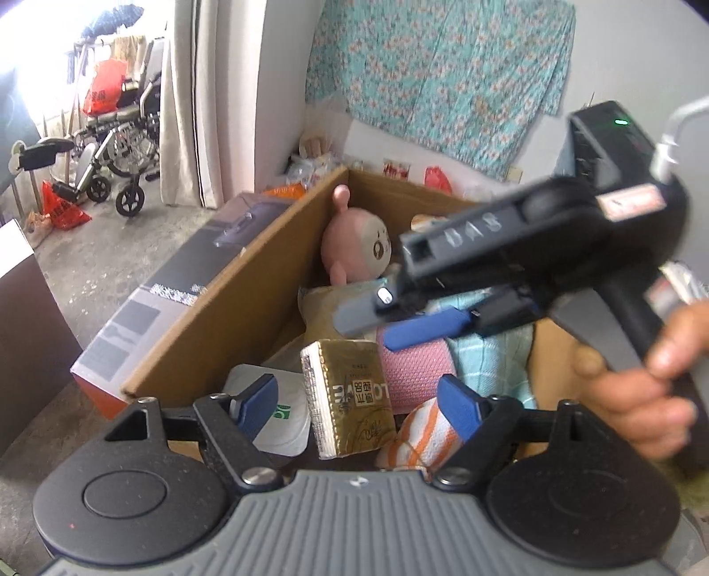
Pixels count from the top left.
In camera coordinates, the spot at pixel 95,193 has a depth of 50 inches.
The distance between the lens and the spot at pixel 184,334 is 7 inches.
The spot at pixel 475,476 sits 2 inches from the camera.
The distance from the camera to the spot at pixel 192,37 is 36 inches.
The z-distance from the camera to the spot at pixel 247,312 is 10 inches.
